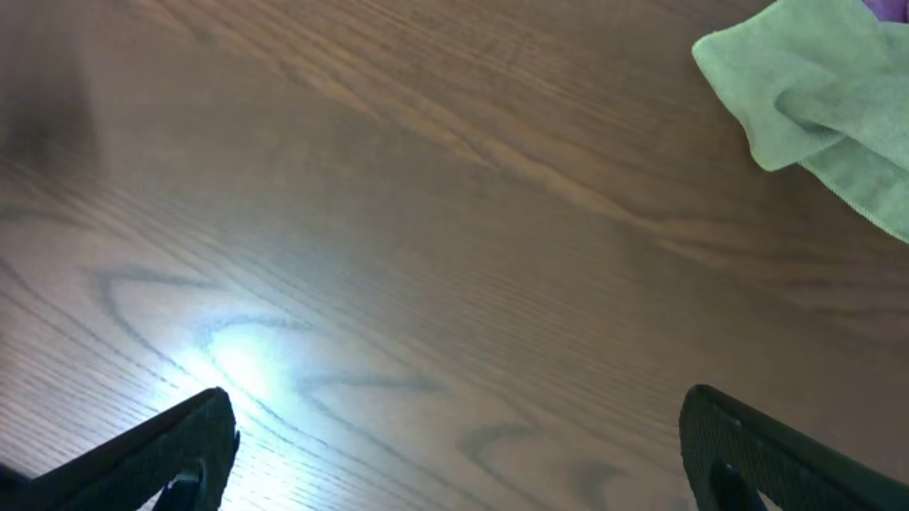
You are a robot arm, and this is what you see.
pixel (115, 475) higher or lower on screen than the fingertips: lower
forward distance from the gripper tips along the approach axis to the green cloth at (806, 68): 12.5 inches
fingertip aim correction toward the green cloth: right by 10.9 inches, then up by 2.1 inches
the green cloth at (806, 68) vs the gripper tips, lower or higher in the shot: higher
